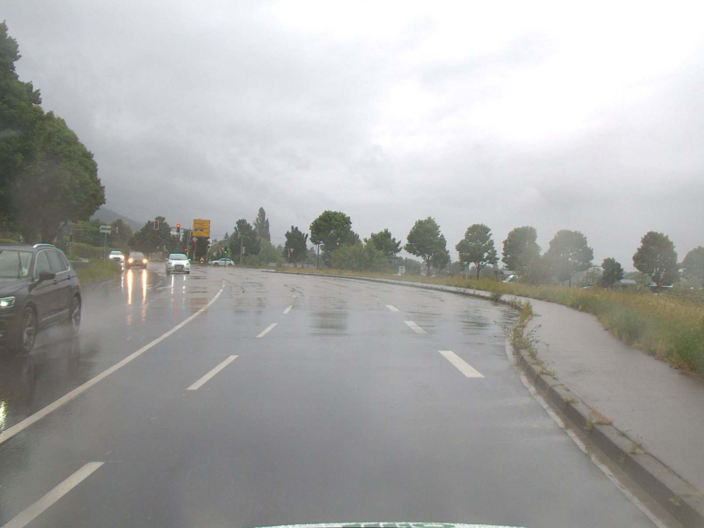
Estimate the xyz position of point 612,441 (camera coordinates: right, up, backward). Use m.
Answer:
(2.17, -1.41, -5.91)

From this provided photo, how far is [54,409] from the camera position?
279 inches

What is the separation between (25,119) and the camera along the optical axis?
110 ft

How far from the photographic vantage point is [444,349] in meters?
12.7

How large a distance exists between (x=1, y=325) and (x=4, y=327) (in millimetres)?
138

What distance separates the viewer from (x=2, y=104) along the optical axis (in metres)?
33.6

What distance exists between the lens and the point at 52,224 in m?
62.3

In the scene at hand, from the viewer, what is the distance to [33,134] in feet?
115

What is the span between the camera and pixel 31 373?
11227 mm

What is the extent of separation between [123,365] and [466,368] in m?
4.91

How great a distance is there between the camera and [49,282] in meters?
11.1

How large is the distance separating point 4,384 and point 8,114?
25.5 metres

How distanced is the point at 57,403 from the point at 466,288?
34696mm

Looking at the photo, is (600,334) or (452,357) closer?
(452,357)

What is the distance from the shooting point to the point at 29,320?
438 inches

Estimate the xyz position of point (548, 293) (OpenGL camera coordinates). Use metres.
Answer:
(8.90, -1.28, -32.14)

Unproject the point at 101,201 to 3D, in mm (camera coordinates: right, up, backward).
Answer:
(-22422, 5299, -63849)

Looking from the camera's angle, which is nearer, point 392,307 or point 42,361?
point 42,361

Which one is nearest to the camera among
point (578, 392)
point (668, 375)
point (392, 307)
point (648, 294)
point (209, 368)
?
point (578, 392)

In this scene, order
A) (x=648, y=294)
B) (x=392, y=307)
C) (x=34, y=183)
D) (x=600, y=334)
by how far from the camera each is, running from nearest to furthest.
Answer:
(x=600, y=334)
(x=392, y=307)
(x=648, y=294)
(x=34, y=183)

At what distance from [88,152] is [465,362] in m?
58.0

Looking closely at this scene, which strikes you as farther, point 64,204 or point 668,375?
point 64,204

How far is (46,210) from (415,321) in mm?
45129
